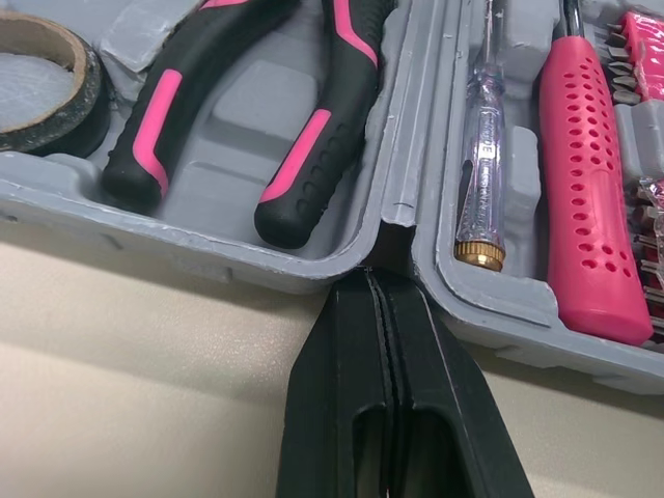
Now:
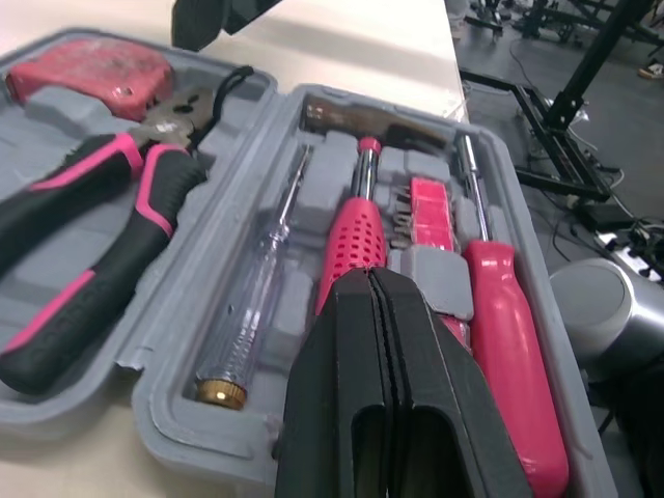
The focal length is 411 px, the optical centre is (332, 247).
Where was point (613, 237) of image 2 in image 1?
out of view
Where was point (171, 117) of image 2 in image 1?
out of view
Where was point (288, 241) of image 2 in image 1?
[502, 88]
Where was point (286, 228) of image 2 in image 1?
[501, 71]
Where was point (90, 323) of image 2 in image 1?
[336, 172]
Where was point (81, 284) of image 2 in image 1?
[322, 126]
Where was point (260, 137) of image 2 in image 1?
out of view
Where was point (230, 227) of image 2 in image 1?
[450, 65]
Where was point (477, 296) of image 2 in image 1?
out of view
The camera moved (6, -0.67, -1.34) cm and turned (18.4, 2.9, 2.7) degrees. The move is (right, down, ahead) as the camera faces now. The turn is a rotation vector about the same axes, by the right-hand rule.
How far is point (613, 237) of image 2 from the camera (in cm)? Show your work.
In image 1: out of view, so can't triangulate
Depth by eye ≈ 122.8 cm
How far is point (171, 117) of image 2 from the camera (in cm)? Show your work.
In image 1: out of view, so can't triangulate
Depth by eye ≈ 17.8 cm
